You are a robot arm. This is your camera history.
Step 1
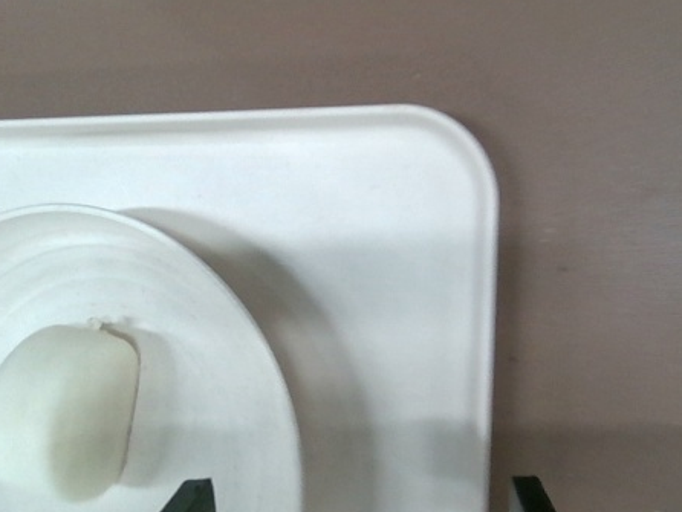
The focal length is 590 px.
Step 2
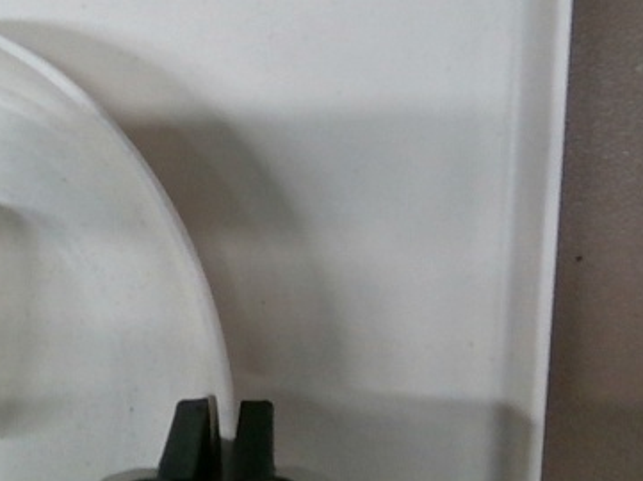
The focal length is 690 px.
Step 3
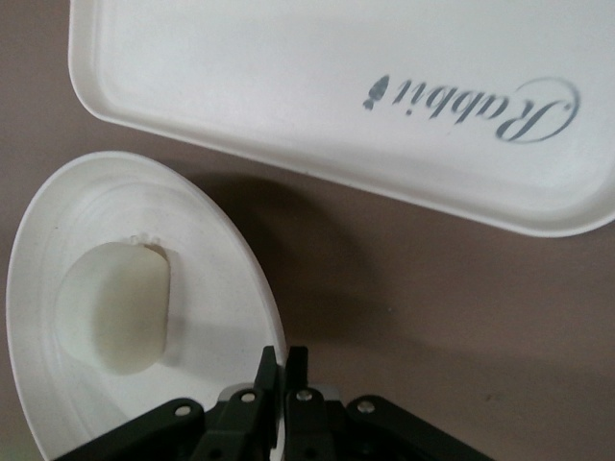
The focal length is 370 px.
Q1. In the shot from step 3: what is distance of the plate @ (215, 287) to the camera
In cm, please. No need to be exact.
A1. 19

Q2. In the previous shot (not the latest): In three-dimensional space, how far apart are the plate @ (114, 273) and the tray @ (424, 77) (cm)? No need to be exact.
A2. 9

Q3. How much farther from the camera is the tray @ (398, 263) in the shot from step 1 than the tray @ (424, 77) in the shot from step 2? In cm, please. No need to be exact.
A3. 6

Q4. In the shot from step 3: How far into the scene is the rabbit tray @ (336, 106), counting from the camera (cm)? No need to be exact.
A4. 18

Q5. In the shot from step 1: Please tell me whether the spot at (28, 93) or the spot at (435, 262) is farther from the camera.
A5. spot at (28, 93)

